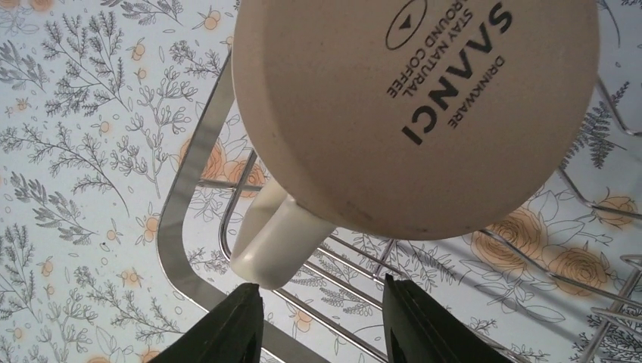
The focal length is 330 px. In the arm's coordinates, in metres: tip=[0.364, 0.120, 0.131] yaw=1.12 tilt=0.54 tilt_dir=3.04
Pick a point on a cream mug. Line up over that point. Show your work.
Cream mug: pixel (413, 100)
Spot straight below the gripper: (369, 246)
Error right in the picture ≈ 0.025 m
Error up in the picture ≈ 0.050 m
Picture right, in the arm's axes = (cos(yaw), sin(yaw)) = (cos(1.12), sin(1.12)) = (0.436, 0.900)
Picture up, in the arm's axes = (-sin(yaw), cos(yaw)) = (-0.900, 0.436)
Move = error right · picture right + error up · picture up = 0.025 · (0.436, 0.900) + 0.050 · (-0.900, 0.436) = (-0.034, 0.044) m
Target = tip + move = (0.364, 0.120) + (-0.034, 0.044) = (0.330, 0.164) m
Length of the move = √((-0.034)² + 0.044²) = 0.056 m
Lined up to begin with (within 0.02 m)? 0.056 ≥ 0.02, so no
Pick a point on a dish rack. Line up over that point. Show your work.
Dish rack: pixel (614, 318)
Spot straight below the gripper: (369, 246)
Error right in the picture ≈ 0.136 m
Error up in the picture ≈ -0.038 m
Picture right, in the arm's axes = (cos(yaw), sin(yaw)) = (cos(1.12), sin(1.12)) = (0.436, 0.900)
Picture up, in the arm's axes = (-sin(yaw), cos(yaw)) = (-0.900, 0.436)
Move = error right · picture right + error up · picture up = 0.136 · (0.436, 0.900) + (-0.038) · (-0.900, 0.436) = (0.093, 0.106) m
Target = tip + move = (0.364, 0.120) + (0.093, 0.106) = (0.457, 0.226) m
Length of the move = √(0.093² + 0.106²) = 0.141 m
Lined up to begin with (within 0.02 m)? 0.141 ≥ 0.02, so no
